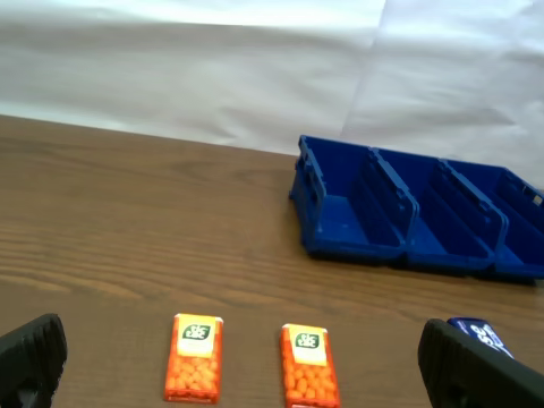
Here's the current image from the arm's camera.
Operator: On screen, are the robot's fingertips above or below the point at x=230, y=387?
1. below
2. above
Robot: 2. above
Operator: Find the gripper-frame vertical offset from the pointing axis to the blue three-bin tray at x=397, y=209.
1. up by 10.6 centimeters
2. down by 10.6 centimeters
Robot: 2. down by 10.6 centimeters
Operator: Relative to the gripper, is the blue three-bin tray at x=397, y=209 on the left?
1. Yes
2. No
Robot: 2. No
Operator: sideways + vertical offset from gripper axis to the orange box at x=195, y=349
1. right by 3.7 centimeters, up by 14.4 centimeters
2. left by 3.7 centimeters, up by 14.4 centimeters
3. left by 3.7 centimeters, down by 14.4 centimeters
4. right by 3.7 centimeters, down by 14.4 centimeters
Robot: 3. left by 3.7 centimeters, down by 14.4 centimeters
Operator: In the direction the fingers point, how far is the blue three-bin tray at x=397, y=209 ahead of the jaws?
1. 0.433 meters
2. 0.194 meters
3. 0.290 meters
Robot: 3. 0.290 meters
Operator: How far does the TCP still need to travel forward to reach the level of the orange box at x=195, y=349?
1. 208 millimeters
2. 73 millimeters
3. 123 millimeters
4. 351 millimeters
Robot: 3. 123 millimeters
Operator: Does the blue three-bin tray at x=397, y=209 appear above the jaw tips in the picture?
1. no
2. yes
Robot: 2. yes
